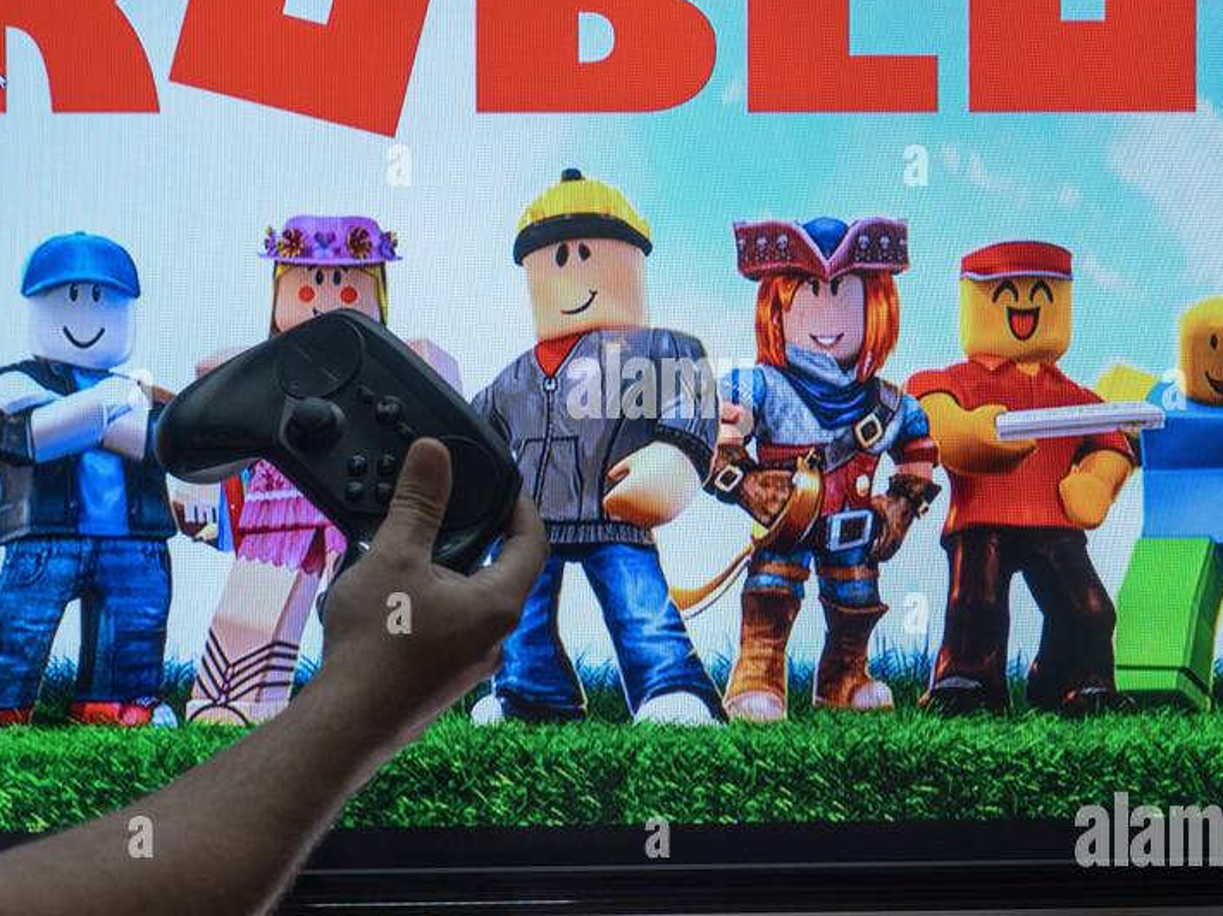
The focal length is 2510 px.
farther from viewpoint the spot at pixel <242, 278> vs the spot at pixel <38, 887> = the spot at pixel <242, 278>
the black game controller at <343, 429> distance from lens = 104.4 cm
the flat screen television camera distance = 116.1 cm
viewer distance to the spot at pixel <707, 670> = 115.4 cm
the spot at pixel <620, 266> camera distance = 115.4 cm
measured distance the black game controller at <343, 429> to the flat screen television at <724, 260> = 21.5 cm
